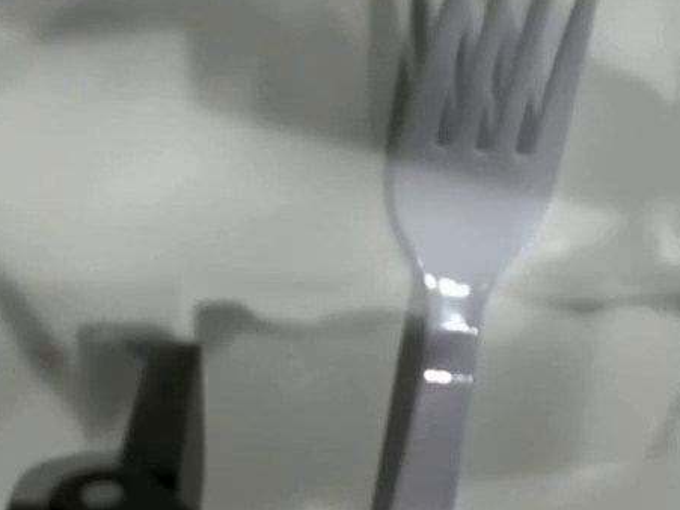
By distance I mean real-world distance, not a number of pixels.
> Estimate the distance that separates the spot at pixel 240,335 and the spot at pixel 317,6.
5.4 centimetres.
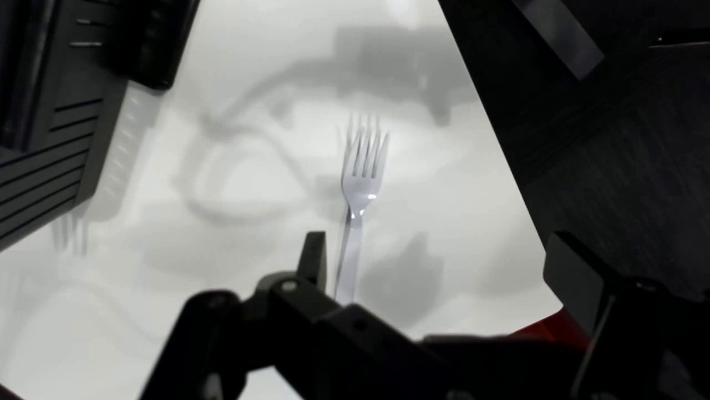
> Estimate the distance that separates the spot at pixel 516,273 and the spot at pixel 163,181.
25.3 centimetres.
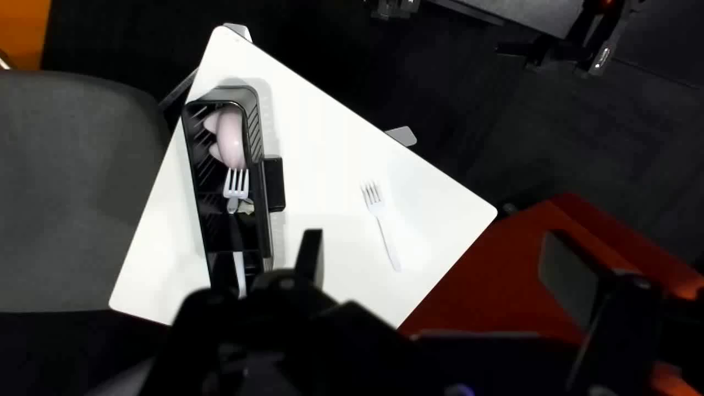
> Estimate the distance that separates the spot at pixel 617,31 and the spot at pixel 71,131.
84.4 centimetres.
